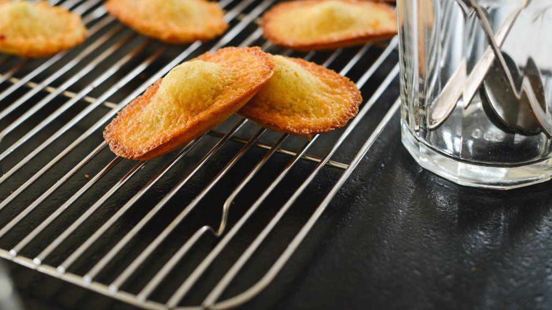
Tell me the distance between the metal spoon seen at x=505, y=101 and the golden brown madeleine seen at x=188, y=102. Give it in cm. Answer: 13.5 cm.
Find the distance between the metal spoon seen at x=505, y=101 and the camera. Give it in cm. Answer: 45.5 cm.
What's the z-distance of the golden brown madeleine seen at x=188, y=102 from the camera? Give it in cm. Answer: 46.9 cm.
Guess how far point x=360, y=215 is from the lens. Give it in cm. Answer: 45.4 cm.
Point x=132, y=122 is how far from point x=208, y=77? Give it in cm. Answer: 4.2 cm.
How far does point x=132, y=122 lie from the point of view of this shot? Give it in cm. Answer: 48.7 cm.
